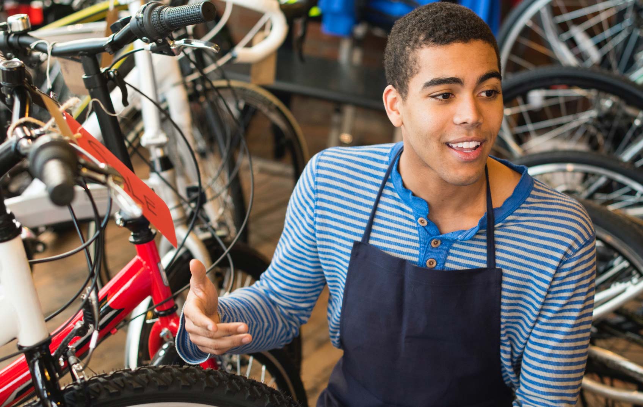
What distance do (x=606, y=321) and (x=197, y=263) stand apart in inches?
49.4

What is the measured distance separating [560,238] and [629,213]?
4.31 feet

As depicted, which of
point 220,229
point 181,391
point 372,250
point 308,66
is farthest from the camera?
point 308,66

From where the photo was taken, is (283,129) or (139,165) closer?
(283,129)

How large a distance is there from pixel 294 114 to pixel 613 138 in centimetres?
230

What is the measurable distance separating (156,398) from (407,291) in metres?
0.45

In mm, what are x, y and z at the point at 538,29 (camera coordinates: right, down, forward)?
(1023, -821, 2756)

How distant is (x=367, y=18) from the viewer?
2.77m

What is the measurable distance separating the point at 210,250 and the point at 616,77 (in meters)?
1.36

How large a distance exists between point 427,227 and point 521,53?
2.73 m

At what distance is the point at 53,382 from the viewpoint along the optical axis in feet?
2.41

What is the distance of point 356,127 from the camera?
3998mm

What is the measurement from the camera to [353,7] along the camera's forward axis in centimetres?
263

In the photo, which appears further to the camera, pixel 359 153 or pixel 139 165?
pixel 139 165

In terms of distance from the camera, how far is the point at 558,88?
119 inches

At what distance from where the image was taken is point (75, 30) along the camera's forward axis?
163 centimetres

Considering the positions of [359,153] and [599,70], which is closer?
[359,153]

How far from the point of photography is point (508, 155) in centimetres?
247

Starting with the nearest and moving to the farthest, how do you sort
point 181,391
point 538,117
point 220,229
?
point 181,391, point 220,229, point 538,117

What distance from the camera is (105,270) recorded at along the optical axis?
1.97m

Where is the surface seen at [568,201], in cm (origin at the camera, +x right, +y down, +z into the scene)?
(43, 0, 101)

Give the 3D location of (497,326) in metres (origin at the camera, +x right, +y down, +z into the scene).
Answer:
(0.31, 0.22, 1.02)

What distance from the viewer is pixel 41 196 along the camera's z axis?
5.37ft
